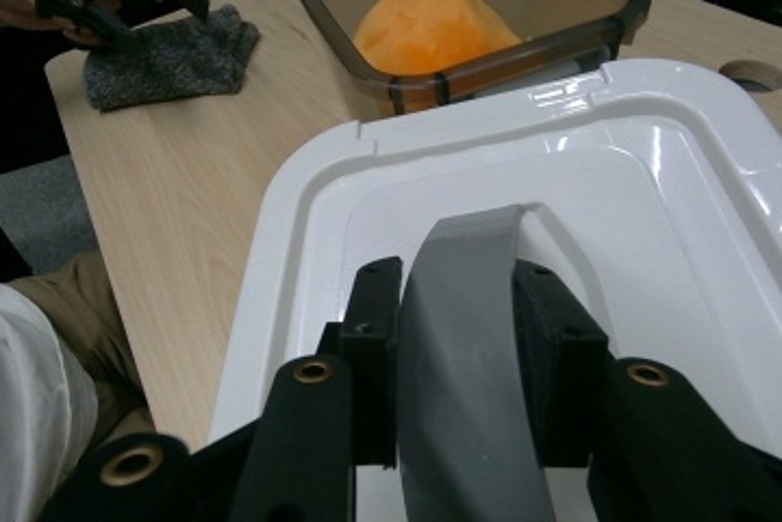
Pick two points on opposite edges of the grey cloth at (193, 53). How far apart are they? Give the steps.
Physical size: about 16.8 cm
Edge pixels: (85, 69), (255, 45)
Size in pixels = sqrt((255 - 85)^2 + (69 - 45)^2) = 172 px
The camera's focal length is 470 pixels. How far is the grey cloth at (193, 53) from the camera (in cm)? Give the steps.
Distance from the camera = focal length * physical size / size in pixels = 470 * 16.8 / 172 = 45.9 cm
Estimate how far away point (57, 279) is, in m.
0.451
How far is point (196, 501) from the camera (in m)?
0.061
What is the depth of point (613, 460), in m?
0.062
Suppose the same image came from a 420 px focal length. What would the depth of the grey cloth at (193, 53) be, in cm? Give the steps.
Distance from the camera = focal length * physical size / size in pixels = 420 * 16.8 / 172 = 41.0 cm
